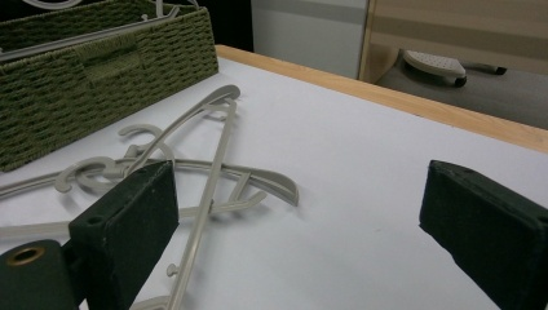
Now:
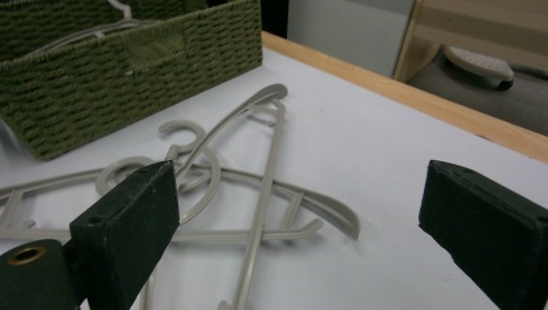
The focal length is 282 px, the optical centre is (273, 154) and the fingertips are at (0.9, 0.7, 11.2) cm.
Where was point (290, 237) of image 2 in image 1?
[235, 208]
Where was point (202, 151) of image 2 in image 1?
[158, 147]
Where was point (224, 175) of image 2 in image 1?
[178, 165]
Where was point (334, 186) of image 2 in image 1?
[279, 165]
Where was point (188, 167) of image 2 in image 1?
[143, 161]
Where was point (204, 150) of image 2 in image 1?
[161, 146]
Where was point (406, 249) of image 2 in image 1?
[342, 210]
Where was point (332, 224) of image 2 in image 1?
[276, 195]
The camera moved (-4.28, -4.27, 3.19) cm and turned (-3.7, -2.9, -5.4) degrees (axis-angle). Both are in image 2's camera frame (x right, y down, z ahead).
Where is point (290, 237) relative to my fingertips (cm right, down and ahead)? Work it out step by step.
Same point in image 1: (235, 208)
Lens distortion: small
With the camera's turn undone = (235, 208) rotated by (3.7, 2.9, 5.4) degrees = (246, 186)
Parallax in y = 186 - 237 = -51 px
Pixels from centre = 186 - 154 = 32 px
Depth = (focal length * move down - pixels from centre * move ahead) / parallax = (282 * (-4.27) - 32 * 3.19) / (-51) = (-1204.14 - 102.08) / (-51) = -1306.22 / (-51) = 25.6 cm
Right of the camera = (x - centre x) * depth / focal length = (290 - 273) * 25.6 / 282 = 1.5 cm
Down from the camera = (y - centre y) * depth / focal length = (237 - 154) * 25.6 / 282 = 7.5 cm
From the fingertips = (right, down, depth) - fingertips = (1.5, 7.5, 25.6) - (0.9, 0.7, 11.2) = (0.6, 6.8, 14.4) cm
Between the fingers? no
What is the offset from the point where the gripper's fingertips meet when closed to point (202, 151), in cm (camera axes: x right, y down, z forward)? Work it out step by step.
Same point in image 1: (158, 147)
Lens distortion: small
With the camera's turn undone = (158, 147) rotated by (3.7, 2.9, 5.4) degrees = (176, 119)
Parallax in y = 119 - 151 = -32 px
Pixels from centre = 119 - 154 = -35 px
Depth = (focal length * move down - pixels from centre * move ahead) / parallax = (282 * (-4.27) - (-35) * 3.19) / (-32) = (-1204.14 - (-111.65)) / (-32) = -1092.49 / (-32) = 34.1 cm
Right of the camera = (x - centre x) * depth / focal length = (202 - 273) * 34.1 / 282 = -8.6 cm
Down from the camera = (y - centre y) * depth / focal length = (151 - 154) * 34.1 / 282 = -0.4 cm
From the fingertips = (right, down, depth) - fingertips = (-8.6, -0.4, 34.1) - (0.9, 0.7, 11.2) = (-9.5, -1.1, 22.9) cm
Between the fingers? no
